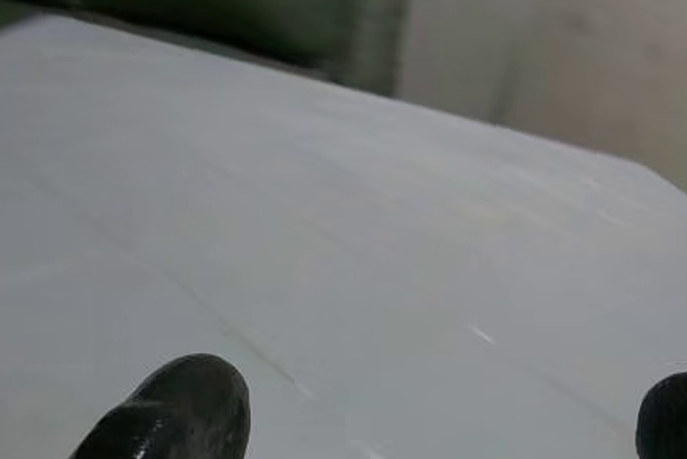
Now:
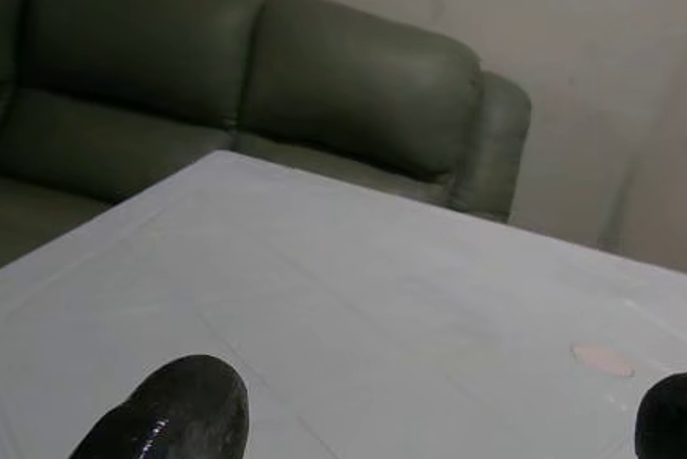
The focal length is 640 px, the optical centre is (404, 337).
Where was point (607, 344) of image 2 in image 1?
[484, 198]
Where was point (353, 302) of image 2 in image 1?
[211, 159]
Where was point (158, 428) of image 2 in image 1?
on the gripper
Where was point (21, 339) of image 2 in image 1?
out of view
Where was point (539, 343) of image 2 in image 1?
[414, 196]
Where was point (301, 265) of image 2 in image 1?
[152, 126]
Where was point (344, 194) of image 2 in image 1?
[204, 64]
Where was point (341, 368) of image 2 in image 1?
[195, 216]
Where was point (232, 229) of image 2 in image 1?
[68, 91]
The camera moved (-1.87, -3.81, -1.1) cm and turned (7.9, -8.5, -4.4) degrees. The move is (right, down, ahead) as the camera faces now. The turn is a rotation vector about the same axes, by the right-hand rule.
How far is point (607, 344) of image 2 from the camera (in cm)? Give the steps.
Match in image 1: (484, 198)
Lens distortion: small
Without the rotation = (484, 198) rotated by (-7.9, 8.5, 4.4) degrees = (588, 296)
Shift in y = 296 - 344 = -48 px
Pixels from centre = 296 - 337 = -41 px
Depth = (focal length * move down - pixels from centre * move ahead) / shift = (640 * (-3.81) - (-41) * (-1.1)) / (-48) = (-2438.4 - 45.1) / (-48) = -2483.5 / (-48) = 51.7 cm
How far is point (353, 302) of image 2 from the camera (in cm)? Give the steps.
Match in image 1: (211, 159)
Lens distortion: small
Without the rotation = (211, 159) rotated by (-7.9, 8.5, 4.4) degrees = (325, 245)
Shift in y = 245 - 302 = -57 px
Pixels from centre = 245 - 337 = -92 px
Depth = (focal length * move down - pixels from centre * move ahead) / shift = (640 * (-3.81) - (-92) * (-1.1)) / (-57) = (-2438.4 - 101.2) / (-57) = -2539.6 / (-57) = 44.6 cm
